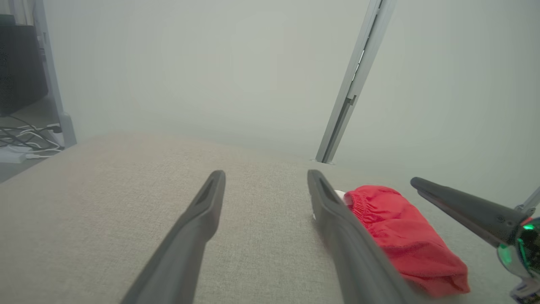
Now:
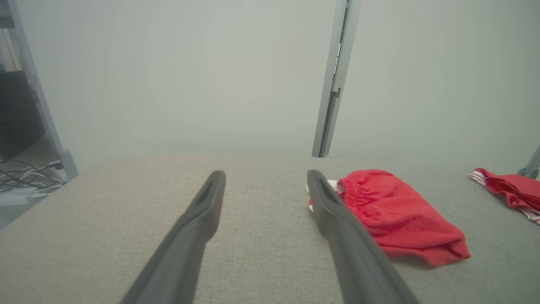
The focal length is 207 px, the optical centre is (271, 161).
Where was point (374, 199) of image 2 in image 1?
[382, 218]
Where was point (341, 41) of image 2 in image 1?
[365, 48]
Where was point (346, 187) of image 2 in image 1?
[355, 201]
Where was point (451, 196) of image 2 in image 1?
[454, 224]
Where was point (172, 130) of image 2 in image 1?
[179, 111]
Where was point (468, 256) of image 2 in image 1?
[468, 290]
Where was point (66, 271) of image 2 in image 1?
[51, 247]
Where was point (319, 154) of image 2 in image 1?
[323, 159]
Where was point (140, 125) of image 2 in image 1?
[146, 101]
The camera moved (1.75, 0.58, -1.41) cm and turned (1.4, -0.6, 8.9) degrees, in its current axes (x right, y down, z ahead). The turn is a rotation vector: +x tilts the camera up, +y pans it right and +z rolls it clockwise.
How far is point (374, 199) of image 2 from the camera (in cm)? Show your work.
Same point in image 1: (382, 218)
Lens distortion: small
Without the rotation = (382, 218) rotated by (-1.4, 0.6, -8.9) degrees = (393, 206)
Parallax in x = 393 - 374 = 19 px
Pixels from centre = 393 - 271 = 122 px
Depth = (focal length * move right - pixels from centre * move ahead) / parallax = (207 * 1.75 - 122 * (-1.41)) / 19 = (362.25 - (-172.02)) / 19 = 534.27 / 19 = 28.1 cm
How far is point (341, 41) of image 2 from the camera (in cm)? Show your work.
Same point in image 1: (365, 48)
Lens distortion: small
Without the rotation = (365, 48) rotated by (-1.4, 0.6, -8.9) degrees = (348, 41)
Parallax in x = 348 - 341 = 7 px, too small to triangulate
Depth: about 66.8 cm
